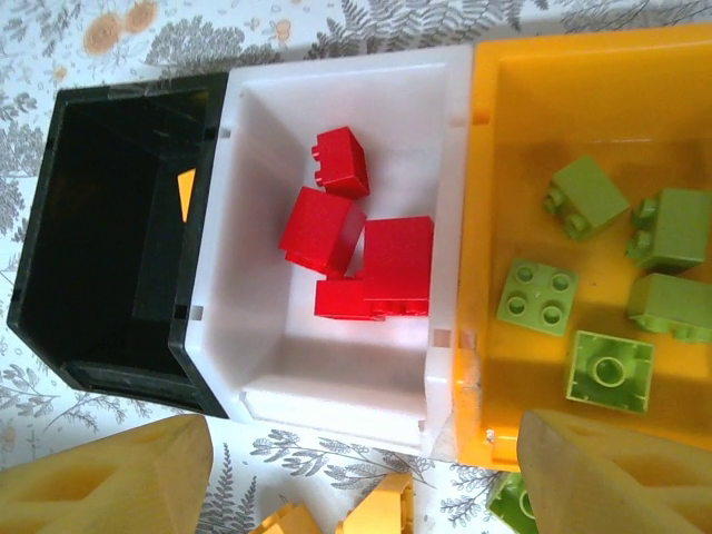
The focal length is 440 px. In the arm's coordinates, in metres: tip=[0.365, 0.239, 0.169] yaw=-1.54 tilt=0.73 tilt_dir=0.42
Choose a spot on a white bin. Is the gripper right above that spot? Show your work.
White bin: pixel (334, 389)
Going straight down, the gripper lands at: (429, 402)
Gap right in the image ≈ -0.056 m
Gap up in the image ≈ 0.003 m
Image right, in the arm's axes = (cos(yaw), sin(yaw)) = (cos(-1.54), sin(-1.54)) = (0.031, -1.000)
Image up, in the arm's axes = (-sin(yaw), cos(yaw)) = (1.000, 0.031)
Move = gap right × image right + gap up × image up = -0.056 × (0.031, -1.000) + 0.003 × (1.000, 0.031) = (0.001, 0.056) m
Target = tip + move = (0.365, 0.239) + (0.001, 0.056) = (0.366, 0.295) m
Distance to move = √(0.001² + 0.056²) = 0.056 m
Lined up (within 0.02 m)? 0.056 ≥ 0.02, so no
